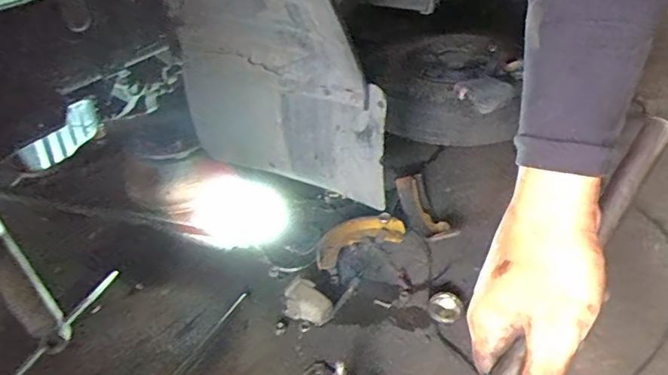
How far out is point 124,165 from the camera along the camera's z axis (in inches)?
53.30

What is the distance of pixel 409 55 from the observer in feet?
5.811

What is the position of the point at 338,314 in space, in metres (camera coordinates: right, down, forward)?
(0.011, 0.295, 1.156)

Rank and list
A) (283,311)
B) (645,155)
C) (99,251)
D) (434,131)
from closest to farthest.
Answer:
(645,155) → (283,311) → (99,251) → (434,131)

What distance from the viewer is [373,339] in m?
1.100

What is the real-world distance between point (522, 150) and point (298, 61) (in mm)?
634

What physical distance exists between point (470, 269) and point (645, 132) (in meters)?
0.915

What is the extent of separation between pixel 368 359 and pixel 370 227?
1.285ft

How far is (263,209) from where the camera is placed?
1.820 metres

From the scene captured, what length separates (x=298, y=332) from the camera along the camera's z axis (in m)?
1.115

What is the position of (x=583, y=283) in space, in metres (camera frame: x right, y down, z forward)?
(0.144, 0.055, 0.287)

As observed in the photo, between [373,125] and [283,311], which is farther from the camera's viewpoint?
[283,311]

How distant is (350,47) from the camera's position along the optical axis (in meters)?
0.756

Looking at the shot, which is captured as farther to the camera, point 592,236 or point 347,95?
point 347,95

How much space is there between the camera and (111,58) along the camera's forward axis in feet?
2.860

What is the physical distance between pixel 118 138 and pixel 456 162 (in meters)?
0.971

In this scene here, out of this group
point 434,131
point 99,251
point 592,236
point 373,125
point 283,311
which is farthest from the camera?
point 434,131

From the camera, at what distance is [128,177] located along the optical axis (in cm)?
140.2

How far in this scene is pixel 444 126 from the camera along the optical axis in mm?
1670

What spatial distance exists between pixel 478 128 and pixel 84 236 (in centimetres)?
125.8

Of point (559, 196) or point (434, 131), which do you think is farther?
point (434, 131)

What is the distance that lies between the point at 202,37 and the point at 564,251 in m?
0.867

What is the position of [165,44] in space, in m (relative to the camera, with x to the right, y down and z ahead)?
(-0.343, -0.292, 1.014)
